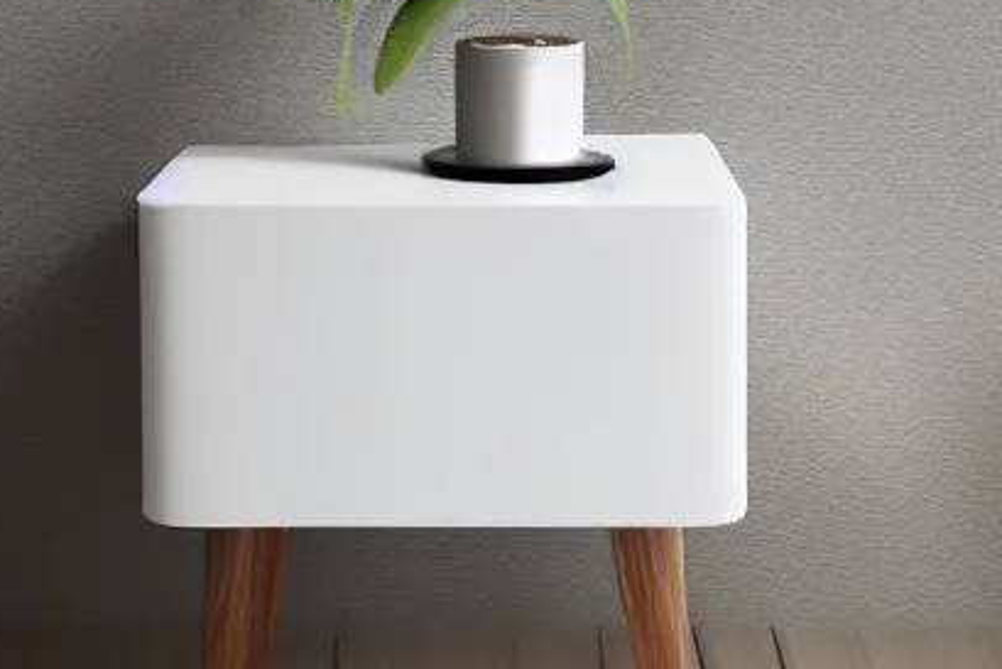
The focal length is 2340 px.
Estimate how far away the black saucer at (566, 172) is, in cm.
202.1
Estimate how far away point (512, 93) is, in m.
2.039
